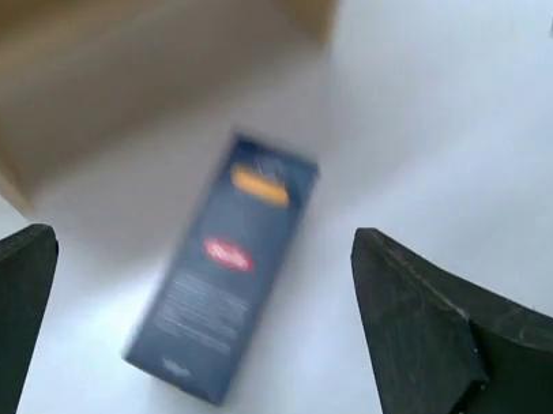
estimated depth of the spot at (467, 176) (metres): 0.556
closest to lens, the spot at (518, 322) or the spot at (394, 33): spot at (518, 322)
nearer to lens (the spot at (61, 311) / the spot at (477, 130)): spot at (61, 311)
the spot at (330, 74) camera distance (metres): 0.578
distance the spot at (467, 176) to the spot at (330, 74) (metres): 0.175
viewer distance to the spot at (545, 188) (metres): 0.558
